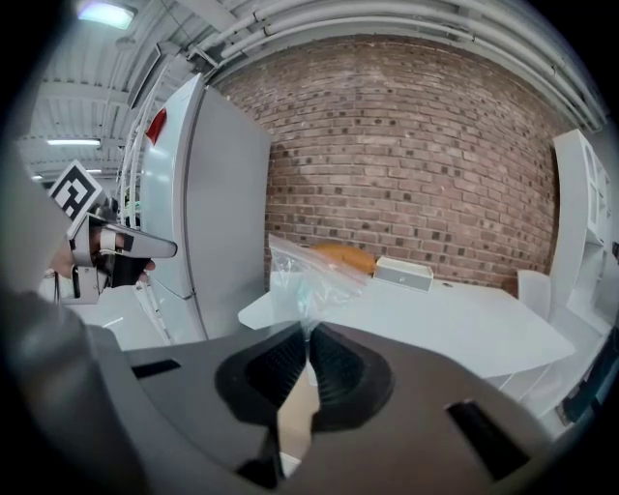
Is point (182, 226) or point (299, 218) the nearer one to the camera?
point (182, 226)

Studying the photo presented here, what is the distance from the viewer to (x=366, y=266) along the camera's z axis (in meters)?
0.601

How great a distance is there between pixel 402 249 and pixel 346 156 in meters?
0.586

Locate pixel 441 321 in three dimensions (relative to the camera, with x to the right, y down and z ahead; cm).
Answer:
(39.8, 22.9, 33.4)

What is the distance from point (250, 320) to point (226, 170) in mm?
586

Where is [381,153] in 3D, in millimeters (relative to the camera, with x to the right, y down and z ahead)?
(361, -492, 646)

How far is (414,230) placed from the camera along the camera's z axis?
26.22 inches

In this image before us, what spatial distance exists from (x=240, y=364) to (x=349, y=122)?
99.8cm

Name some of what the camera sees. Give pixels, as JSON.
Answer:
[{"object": "small clear plastic bag", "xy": [305, 276]}]

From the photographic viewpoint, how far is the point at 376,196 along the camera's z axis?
70.0 cm

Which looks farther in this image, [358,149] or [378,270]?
[358,149]

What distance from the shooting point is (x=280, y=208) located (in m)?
0.889

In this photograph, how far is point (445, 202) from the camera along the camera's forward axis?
0.583 m

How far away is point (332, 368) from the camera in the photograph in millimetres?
77

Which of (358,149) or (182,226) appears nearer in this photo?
(182,226)

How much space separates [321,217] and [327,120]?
1.919ft

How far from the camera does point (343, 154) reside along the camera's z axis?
71.0 centimetres

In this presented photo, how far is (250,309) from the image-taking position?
36.2 centimetres
